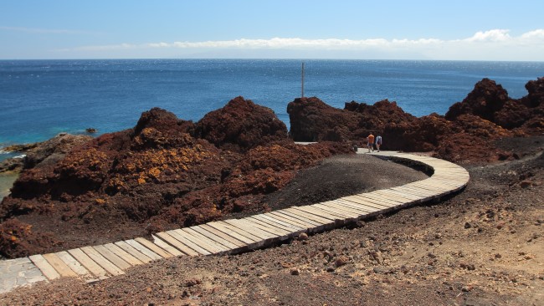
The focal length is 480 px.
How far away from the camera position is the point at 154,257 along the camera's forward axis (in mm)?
7273

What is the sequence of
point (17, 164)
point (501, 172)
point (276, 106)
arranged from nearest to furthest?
point (501, 172) → point (17, 164) → point (276, 106)

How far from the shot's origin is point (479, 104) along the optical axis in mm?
22812

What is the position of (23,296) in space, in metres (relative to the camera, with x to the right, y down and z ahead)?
(-2.95, 1.71, 5.68)

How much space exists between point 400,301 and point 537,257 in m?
2.42

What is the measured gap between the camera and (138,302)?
17.0 ft

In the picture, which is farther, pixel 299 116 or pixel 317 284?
pixel 299 116

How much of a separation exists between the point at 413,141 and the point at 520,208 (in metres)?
11.4

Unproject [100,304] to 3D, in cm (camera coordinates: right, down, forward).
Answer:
(-187, 166, 521)

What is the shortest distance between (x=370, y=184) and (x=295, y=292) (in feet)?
20.3

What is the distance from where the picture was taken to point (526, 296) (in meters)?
4.96

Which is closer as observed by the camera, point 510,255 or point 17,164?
point 510,255

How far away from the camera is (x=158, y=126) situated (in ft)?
47.7

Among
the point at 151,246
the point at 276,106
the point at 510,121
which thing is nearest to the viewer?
the point at 151,246

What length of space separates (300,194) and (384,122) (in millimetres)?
13200

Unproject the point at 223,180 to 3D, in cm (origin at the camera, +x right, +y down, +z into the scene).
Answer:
(-127, 72, 1255)

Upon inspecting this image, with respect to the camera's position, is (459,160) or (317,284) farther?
(459,160)

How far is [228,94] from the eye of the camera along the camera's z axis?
7562 centimetres

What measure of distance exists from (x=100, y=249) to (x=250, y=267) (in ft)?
8.84

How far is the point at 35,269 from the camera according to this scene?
679 centimetres

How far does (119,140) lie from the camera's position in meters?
15.2

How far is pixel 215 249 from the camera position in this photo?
7.44m

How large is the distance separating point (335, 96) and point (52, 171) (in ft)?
200
